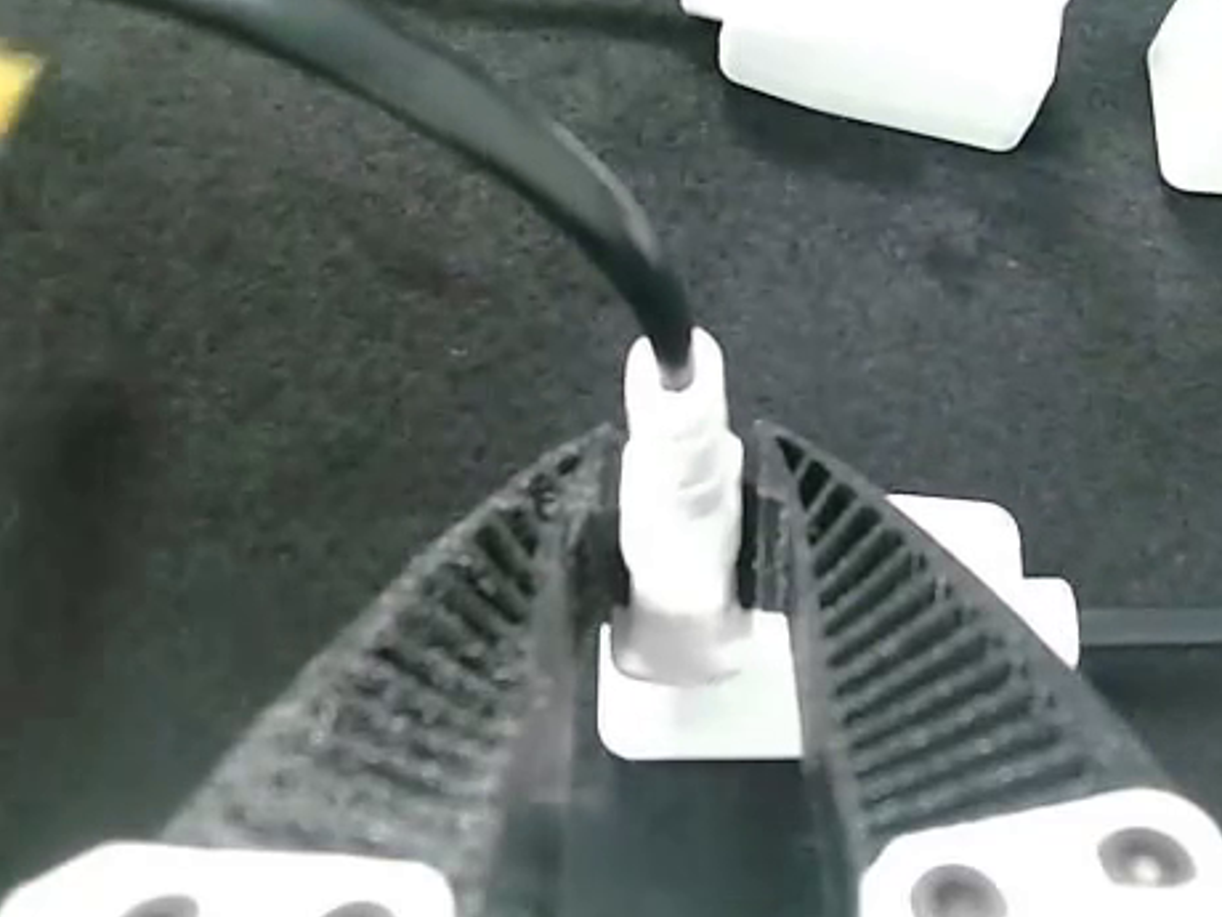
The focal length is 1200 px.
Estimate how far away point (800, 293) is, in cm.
17.5
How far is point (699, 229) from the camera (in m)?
0.18
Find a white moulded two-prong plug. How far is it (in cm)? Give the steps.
Position in the image: (678, 572)
Endpoints: (622, 507), (742, 507)
Apparent span = 742 - 622 = 120 px
True span: about 1.2 cm
Depth = focal length * true span / apparent span = 1200 * 1.2 / 120 = 12.0 cm
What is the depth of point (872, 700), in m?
0.09
